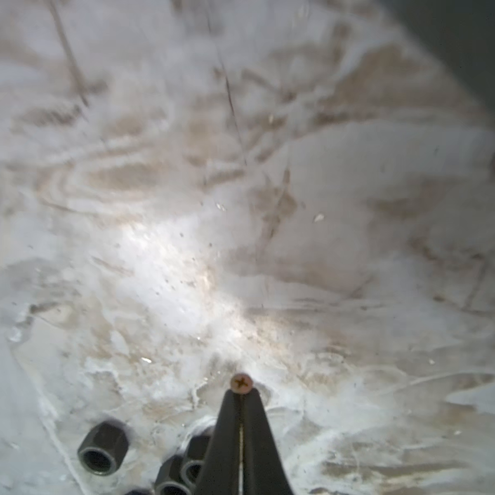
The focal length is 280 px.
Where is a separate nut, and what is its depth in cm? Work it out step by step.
Location: (103, 447)
Edges: (86, 436), (122, 460)
Apparent size = √((122 − 86)² + (460 − 436)²) = 43 px
Actual size ≈ 2.2 cm
Depth = focal length × actual size / apparent size = 280 × 2.2 / 43 = 14.3 cm
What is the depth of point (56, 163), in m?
0.11
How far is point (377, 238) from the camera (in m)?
0.10
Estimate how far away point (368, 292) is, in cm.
10.9
